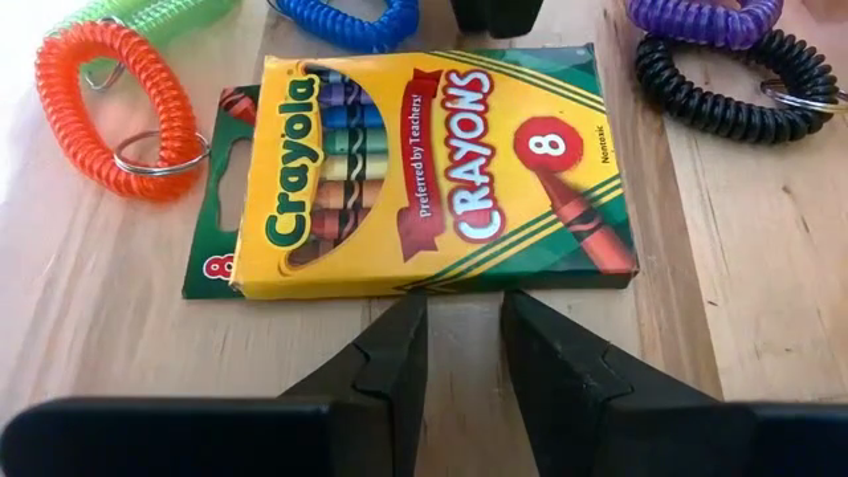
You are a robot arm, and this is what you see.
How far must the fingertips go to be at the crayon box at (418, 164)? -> 4.0 cm
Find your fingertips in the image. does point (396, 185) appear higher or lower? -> higher
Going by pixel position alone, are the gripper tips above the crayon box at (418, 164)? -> no
